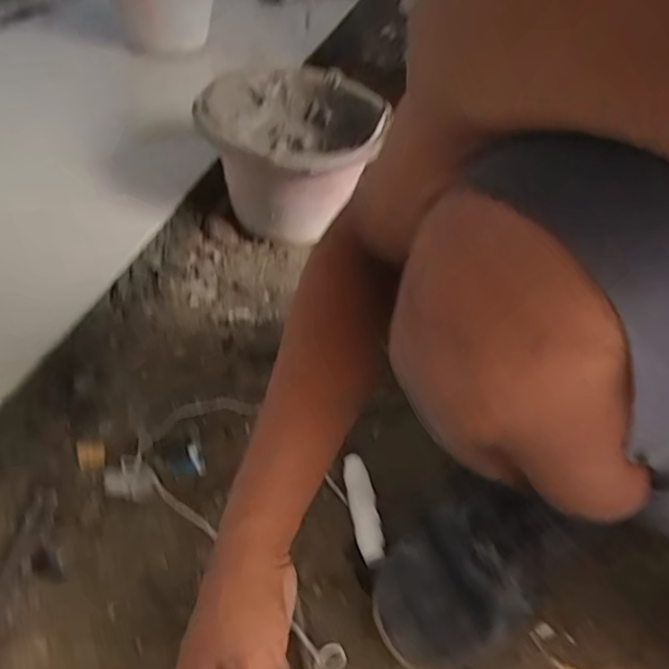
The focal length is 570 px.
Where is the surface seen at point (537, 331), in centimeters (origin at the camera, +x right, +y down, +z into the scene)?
(6.4, -0.1, 18.1)

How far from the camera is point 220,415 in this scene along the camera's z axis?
575 millimetres

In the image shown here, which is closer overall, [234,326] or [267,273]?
[234,326]

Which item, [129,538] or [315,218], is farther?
[315,218]

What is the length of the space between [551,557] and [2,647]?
15.78 inches

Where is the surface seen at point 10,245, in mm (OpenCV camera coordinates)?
(-618, -170, 1089)

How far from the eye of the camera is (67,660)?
0.411 meters

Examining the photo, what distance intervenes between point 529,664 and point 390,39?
59.06 inches

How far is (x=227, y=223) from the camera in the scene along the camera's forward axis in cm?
81.4

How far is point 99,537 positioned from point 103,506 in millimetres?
31

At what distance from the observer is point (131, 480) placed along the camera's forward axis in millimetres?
513

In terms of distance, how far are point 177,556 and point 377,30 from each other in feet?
5.364

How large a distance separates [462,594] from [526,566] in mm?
54

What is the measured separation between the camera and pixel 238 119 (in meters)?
0.821

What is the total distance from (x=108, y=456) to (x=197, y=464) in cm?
8.2

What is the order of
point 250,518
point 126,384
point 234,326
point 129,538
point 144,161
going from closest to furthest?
point 250,518 → point 129,538 → point 126,384 → point 234,326 → point 144,161

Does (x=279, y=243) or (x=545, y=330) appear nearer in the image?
(x=545, y=330)

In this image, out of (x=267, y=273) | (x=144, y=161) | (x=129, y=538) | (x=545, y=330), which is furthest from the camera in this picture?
(x=144, y=161)

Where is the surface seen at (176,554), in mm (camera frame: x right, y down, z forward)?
(-129, 180, 467)

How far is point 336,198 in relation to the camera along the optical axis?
0.781 metres

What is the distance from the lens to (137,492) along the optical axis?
0.503 m

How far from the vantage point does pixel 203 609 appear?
13.13 inches

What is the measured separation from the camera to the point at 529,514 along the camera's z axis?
0.439 metres
